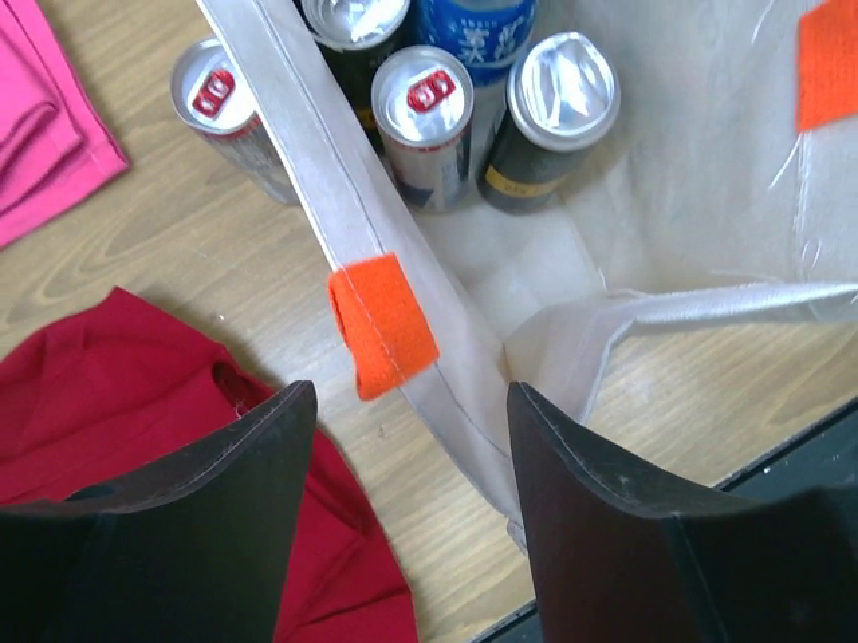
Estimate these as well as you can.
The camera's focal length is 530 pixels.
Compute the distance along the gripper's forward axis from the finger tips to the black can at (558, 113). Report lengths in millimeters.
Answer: 154 millimeters in the pointing direction.
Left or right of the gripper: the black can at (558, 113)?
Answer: The answer is right.
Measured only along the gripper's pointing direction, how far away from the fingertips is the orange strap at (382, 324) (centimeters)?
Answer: That'd be 1.7 centimeters.
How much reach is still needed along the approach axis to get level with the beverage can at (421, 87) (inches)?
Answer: 7.1 inches forward.
